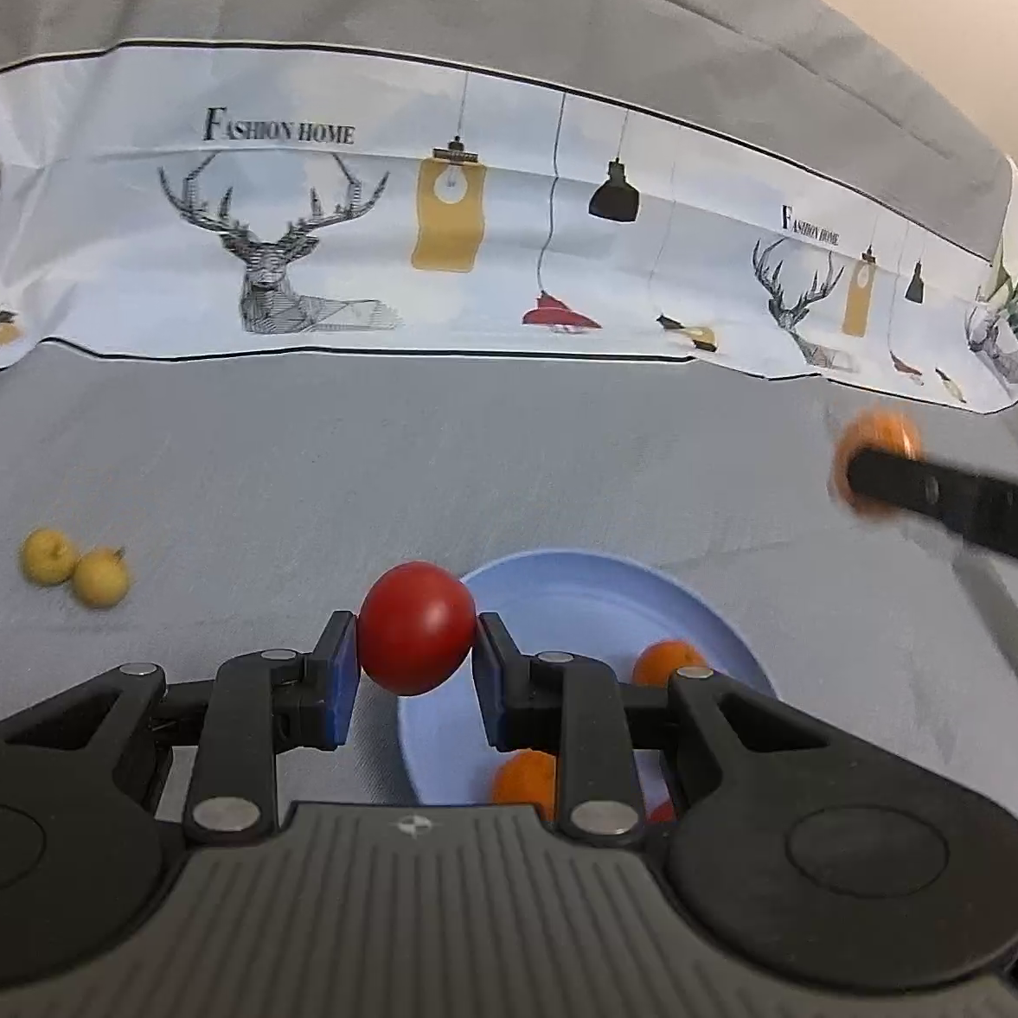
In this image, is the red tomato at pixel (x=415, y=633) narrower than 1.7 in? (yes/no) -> yes
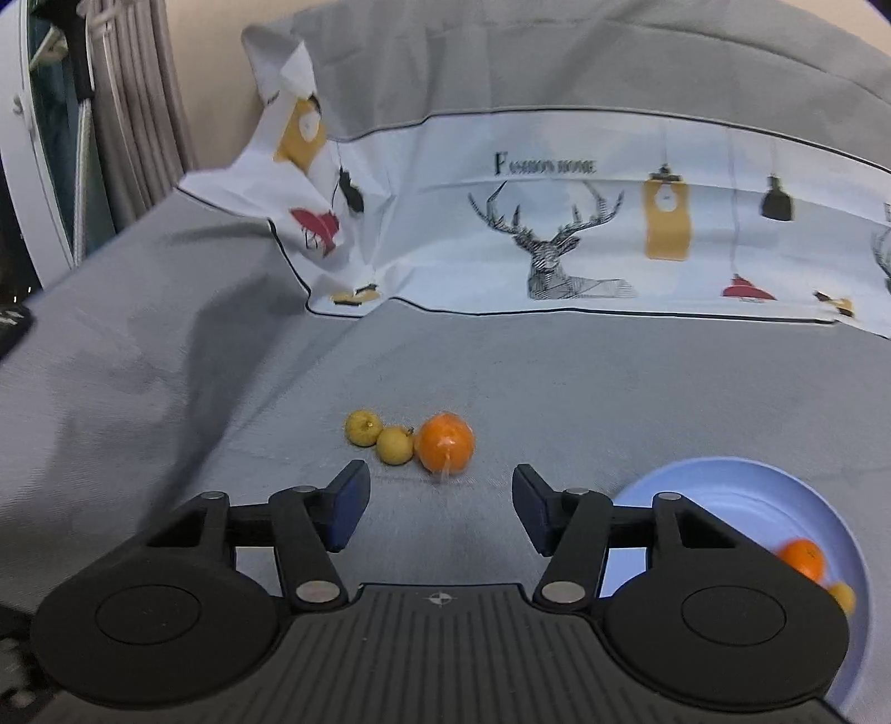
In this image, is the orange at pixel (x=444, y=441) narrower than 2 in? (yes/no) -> yes
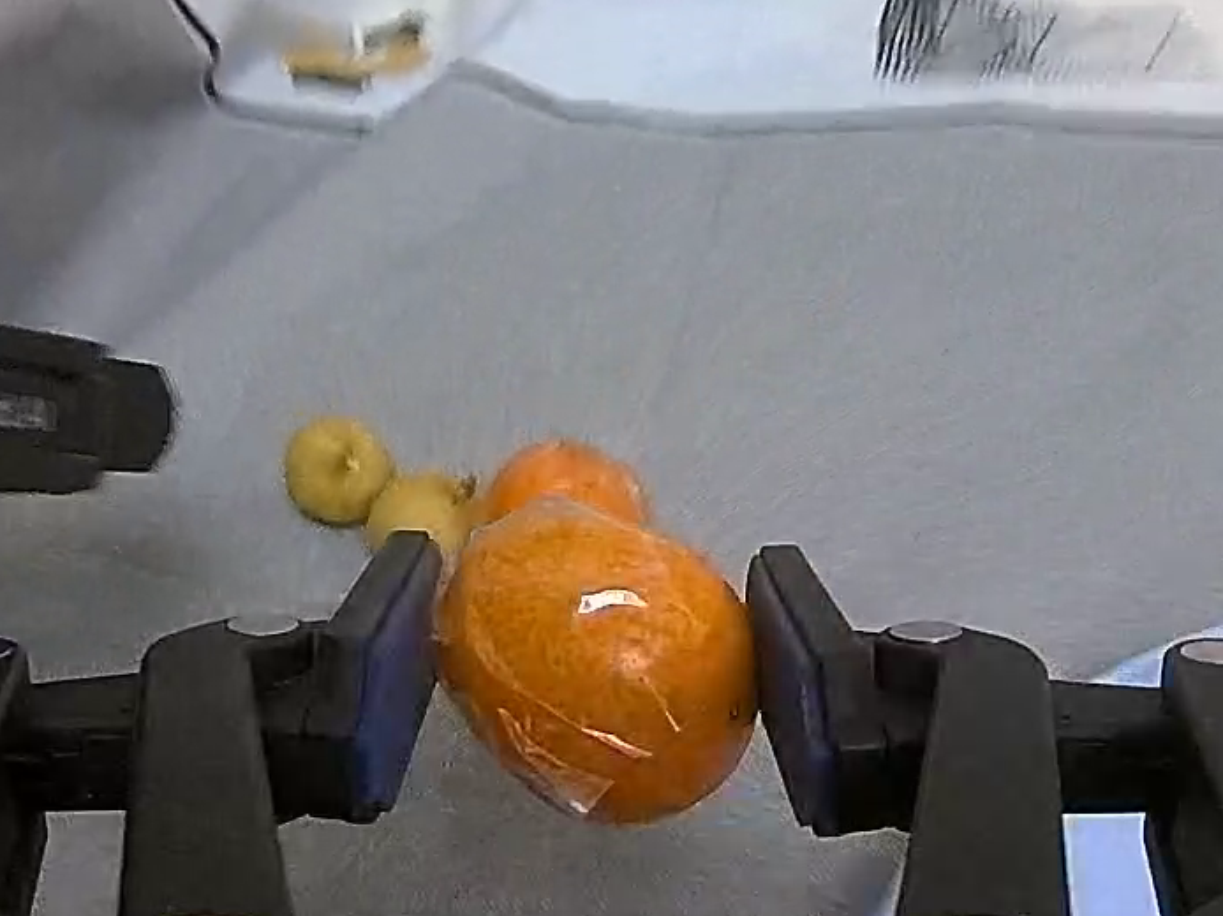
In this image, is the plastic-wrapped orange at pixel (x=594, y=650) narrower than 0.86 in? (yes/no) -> no
